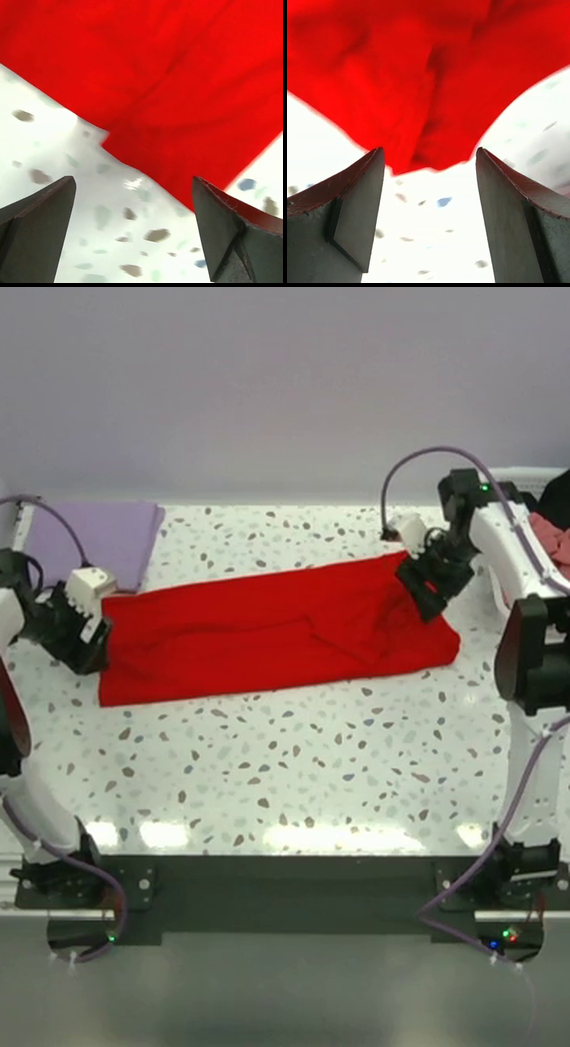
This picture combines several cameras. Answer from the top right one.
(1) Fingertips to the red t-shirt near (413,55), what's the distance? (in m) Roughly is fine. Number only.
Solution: 0.07
